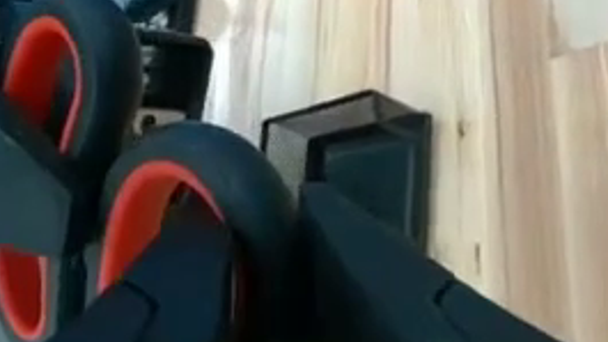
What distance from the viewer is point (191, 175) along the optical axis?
9.7cm

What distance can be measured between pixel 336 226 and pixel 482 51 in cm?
39.4

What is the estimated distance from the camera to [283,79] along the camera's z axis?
59.5 cm

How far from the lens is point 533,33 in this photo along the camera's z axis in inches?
17.43

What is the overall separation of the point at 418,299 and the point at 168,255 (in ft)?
0.087

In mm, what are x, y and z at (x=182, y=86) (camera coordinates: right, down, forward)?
(-37, -26, 223)

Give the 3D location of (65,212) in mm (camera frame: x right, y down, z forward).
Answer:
(-36, 6, 110)

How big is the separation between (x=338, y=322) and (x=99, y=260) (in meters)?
0.043

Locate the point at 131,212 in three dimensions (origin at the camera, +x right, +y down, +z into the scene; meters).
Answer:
(-0.025, 0.006, 0.106)

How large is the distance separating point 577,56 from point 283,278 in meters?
0.366

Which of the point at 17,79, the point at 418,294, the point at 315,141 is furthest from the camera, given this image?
the point at 315,141

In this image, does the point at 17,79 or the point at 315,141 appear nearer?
the point at 17,79

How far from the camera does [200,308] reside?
7.0 cm

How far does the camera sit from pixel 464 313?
7.2 cm

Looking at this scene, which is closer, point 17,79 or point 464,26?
point 17,79

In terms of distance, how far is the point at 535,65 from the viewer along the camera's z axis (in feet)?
1.430

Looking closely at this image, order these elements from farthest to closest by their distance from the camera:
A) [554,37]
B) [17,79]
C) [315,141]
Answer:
[315,141], [554,37], [17,79]

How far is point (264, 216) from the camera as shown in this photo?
0.306 ft

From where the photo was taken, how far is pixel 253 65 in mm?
628

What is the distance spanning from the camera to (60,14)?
12.6 centimetres

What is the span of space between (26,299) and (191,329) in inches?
3.04

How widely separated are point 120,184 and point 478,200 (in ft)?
1.160
